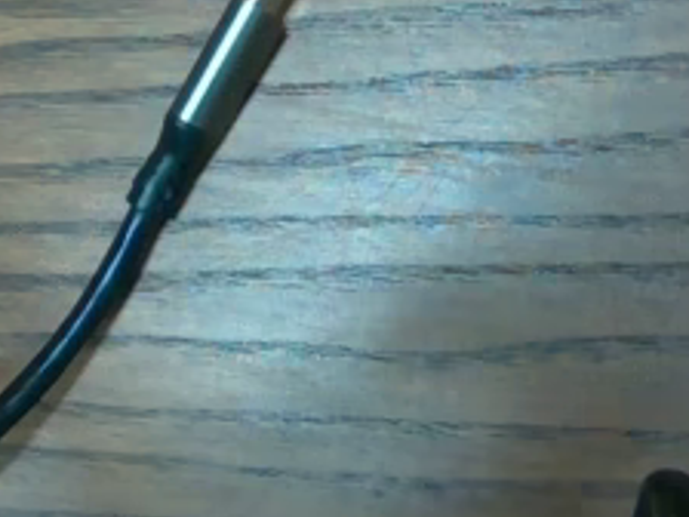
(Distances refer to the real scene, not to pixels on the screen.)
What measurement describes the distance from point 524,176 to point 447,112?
0.048 ft

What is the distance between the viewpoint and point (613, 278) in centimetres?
15.1

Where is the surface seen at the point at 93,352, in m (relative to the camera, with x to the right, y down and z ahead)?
(-0.040, 0.015, 0.157)

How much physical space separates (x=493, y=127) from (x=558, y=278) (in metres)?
0.02

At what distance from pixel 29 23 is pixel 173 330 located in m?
0.06

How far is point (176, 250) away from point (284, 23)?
1.57 inches

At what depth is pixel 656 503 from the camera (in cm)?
9.8

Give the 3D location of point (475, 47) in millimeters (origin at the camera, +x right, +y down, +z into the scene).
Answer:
(19, -32, 154)

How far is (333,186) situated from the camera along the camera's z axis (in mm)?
155

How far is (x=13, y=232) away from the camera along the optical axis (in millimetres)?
160

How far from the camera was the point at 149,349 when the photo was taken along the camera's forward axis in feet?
0.51

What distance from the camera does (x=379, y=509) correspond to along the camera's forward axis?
0.15 metres

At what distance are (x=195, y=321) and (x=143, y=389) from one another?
0.044ft

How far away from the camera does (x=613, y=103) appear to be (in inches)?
5.99

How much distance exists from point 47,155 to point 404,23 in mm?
61

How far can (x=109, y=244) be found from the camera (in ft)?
0.52

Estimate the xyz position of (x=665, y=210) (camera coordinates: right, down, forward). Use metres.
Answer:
(0.045, -0.007, 0.151)

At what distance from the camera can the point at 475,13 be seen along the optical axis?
6.08 inches
